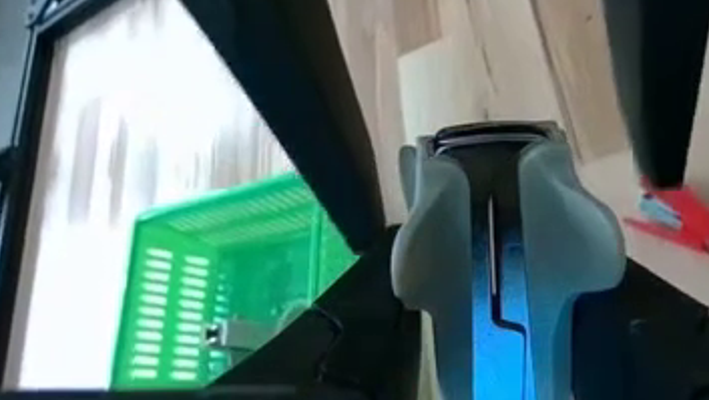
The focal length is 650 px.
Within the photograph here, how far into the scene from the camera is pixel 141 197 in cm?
52.3

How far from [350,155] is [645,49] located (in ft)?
0.139

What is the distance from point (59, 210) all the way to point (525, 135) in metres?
0.582

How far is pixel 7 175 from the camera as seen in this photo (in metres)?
0.638

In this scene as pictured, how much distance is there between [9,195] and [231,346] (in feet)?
1.276

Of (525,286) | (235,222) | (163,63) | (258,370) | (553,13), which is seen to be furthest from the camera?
(163,63)

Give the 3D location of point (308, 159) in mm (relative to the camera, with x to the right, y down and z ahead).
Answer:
(-6, -6, 93)

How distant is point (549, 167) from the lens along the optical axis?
8.1cm

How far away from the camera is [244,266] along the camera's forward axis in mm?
428

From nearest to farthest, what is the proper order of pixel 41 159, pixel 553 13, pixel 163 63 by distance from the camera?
1. pixel 553 13
2. pixel 163 63
3. pixel 41 159

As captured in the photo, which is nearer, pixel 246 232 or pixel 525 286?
pixel 525 286

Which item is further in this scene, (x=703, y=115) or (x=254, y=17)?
(x=703, y=115)

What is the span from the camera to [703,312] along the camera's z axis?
72mm

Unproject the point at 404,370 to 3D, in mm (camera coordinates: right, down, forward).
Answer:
(6, 21, 80)

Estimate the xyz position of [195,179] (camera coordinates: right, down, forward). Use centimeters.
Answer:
(-11.2, -1.5, 48.3)

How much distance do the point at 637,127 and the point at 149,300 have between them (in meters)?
0.367

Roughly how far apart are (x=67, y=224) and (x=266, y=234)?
0.254m

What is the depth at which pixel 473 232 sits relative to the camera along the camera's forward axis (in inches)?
3.36

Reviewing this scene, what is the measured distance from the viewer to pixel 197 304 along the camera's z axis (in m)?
0.427

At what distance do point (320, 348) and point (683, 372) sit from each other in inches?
1.41

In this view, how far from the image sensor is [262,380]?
6.3 cm

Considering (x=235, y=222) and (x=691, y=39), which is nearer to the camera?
(x=691, y=39)

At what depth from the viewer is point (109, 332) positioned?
504 mm
